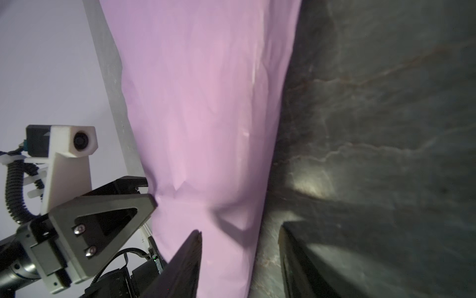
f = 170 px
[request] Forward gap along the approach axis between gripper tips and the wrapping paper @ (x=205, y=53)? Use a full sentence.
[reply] The fingertips would draw level with the wrapping paper @ (x=205, y=53) after a forward move of 6 millimeters.
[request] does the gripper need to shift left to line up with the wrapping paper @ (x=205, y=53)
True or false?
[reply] true
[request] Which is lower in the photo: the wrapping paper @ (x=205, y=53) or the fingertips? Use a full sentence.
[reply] In the photo, the fingertips appear lower than the wrapping paper @ (x=205, y=53).
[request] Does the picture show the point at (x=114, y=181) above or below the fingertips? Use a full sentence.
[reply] In the picture, the point at (x=114, y=181) is above the fingertips.
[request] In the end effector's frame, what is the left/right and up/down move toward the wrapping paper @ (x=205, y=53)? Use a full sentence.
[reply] To center the wrapping paper @ (x=205, y=53) on the tool axis, the gripper moves 11 millimeters left and 87 millimeters up.
